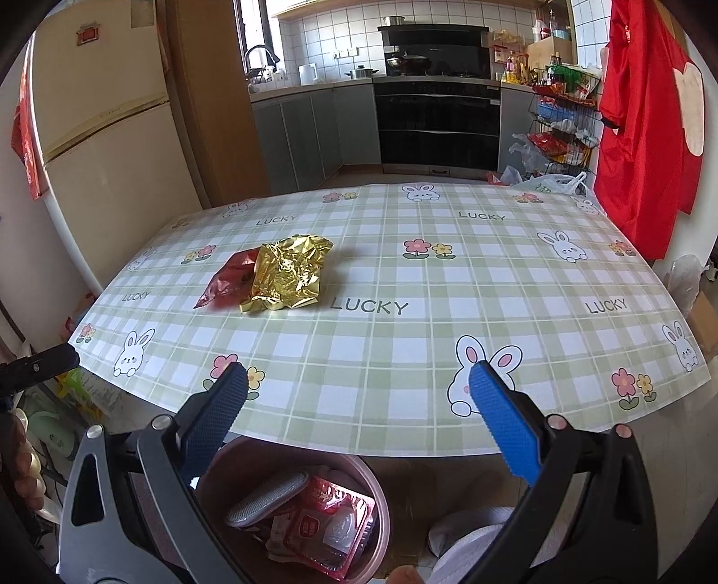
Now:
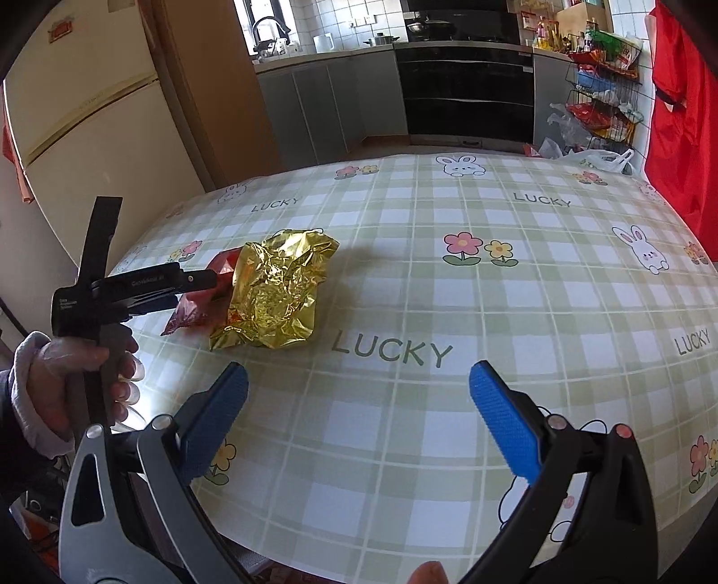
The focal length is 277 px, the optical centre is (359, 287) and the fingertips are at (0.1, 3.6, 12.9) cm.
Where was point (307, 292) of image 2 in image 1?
[313, 273]
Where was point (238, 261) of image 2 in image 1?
[258, 256]
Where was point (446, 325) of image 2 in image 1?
[404, 292]
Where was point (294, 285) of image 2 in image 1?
[302, 270]
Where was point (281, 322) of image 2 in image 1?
[295, 291]
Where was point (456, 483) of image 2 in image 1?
[416, 377]
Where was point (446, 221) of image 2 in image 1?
[406, 232]
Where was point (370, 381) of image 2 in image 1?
[357, 323]
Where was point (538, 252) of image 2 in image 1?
[471, 250]
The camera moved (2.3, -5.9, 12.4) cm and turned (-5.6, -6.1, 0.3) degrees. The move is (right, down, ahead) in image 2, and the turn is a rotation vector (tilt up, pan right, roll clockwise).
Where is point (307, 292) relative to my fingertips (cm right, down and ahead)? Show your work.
Match in image 1: (313, 273)
Lens distortion: small
Corrected for the turn = (313, 273) rotated by (5.6, 6.1, -0.3) degrees = (342, 246)
Parallax in y = 246 - 292 = -46 px
Pixels from centre = 246 - 287 = -41 px
Depth = (focal length × move down - pixels from centre × move ahead) / parallax = (277 × (-5.9) - (-41) × 12.4) / (-46) = (-1634.3 - (-508.4)) / (-46) = -1125.9 / (-46) = 24.5 cm
Right of the camera = (x - centre x) × depth / focal length = (307 - 359) × 24.5 / 277 = -4.6 cm
Down from the camera = (y - centre y) × depth / focal length = (292 - 287) × 24.5 / 277 = 0.4 cm
Offset = (right, down, depth) - fingertips = (-4.6, 0.4, 24.5) - (0.1, 3.6, 12.9) = (-4.7, -3.2, 11.6) cm
Between the fingers? no
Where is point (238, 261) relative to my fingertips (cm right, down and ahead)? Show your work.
Match in image 1: (258, 256)
Lens distortion: small
Corrected for the turn = (258, 256) rotated by (5.6, 6.1, -0.3) degrees = (289, 230)
Parallax in x = 289 - 238 = 51 px
Pixels from centre = 289 - 359 = -70 px
Depth = (focal length × move right - pixels from centre × move ahead) / parallax = (277 × 2.3 - (-70) × 12.4) / 51 = (637.1 - (-868)) / 51 = 1505.1 / 51 = 29.5 cm
Right of the camera ≈ -13.9 cm
Down from the camera ≈ -3.0 cm
Offset = (right, down, depth) - fingertips = (-13.9, -3.0, 29.5) - (0.1, 3.6, 12.9) = (-14.0, -6.6, 16.6) cm
Between the fingers? no
